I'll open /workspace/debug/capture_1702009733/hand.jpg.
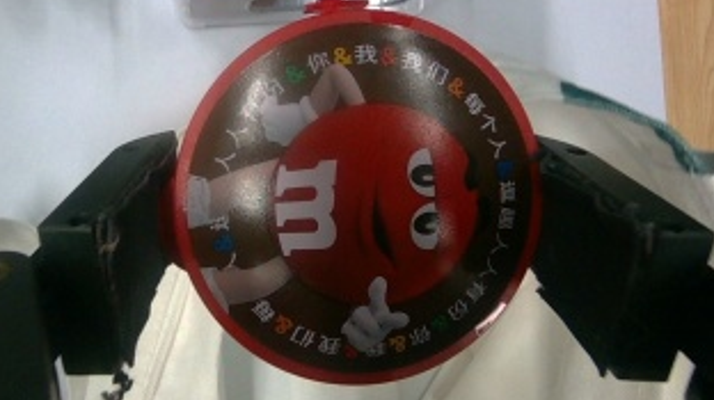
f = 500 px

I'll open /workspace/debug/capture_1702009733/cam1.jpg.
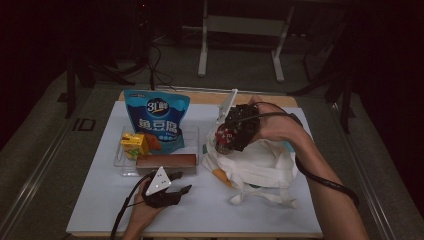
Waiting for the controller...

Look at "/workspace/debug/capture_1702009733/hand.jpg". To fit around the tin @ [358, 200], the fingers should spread 2.6 inches.
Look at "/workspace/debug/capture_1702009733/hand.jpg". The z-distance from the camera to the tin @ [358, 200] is 3.5 inches.
